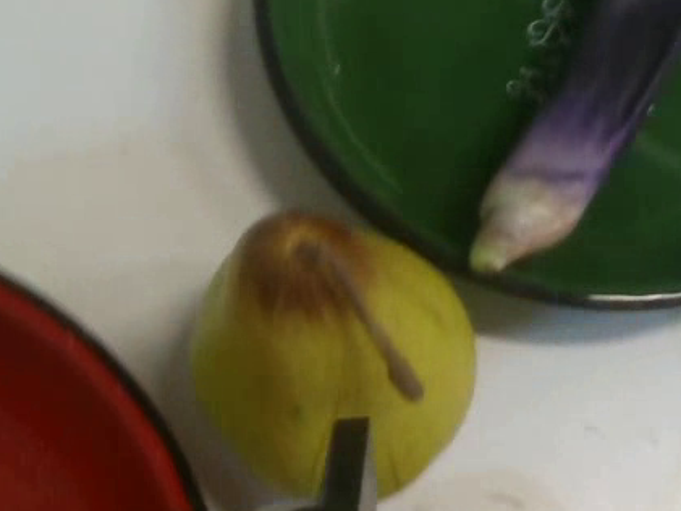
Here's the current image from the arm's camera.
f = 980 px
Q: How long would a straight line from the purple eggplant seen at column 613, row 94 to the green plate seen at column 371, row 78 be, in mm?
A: Estimated: 84 millimeters.
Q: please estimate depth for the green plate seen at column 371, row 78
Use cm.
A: 34.1 centimeters or so.
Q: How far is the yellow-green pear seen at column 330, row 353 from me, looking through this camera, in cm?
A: 22.5 centimeters.
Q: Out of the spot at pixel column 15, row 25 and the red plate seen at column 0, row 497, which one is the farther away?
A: The spot at pixel column 15, row 25, it's more distant.
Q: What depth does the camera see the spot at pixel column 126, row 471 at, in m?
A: Its depth is about 0.269 meters.
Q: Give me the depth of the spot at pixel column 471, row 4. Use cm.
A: It's about 35.6 centimeters away.
